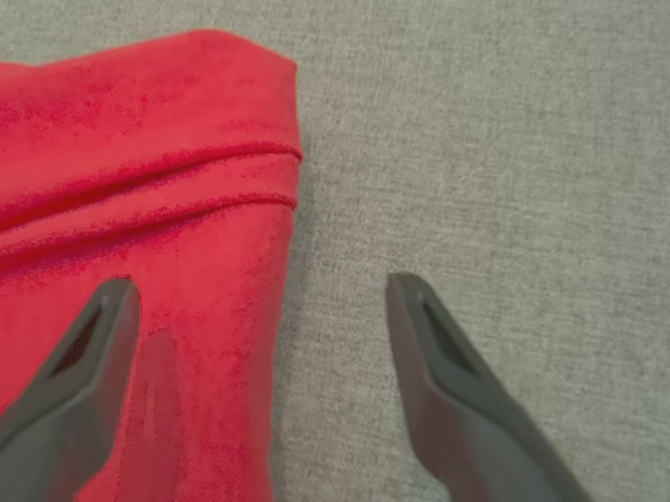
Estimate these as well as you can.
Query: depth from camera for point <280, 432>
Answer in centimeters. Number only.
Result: 14.2
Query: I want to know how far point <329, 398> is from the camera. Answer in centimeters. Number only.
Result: 14.6
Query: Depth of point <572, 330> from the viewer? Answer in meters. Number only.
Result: 0.153
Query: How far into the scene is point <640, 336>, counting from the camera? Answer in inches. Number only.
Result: 6.0
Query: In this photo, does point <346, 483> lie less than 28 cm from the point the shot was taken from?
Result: Yes
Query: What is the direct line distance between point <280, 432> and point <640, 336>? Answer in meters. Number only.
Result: 0.085
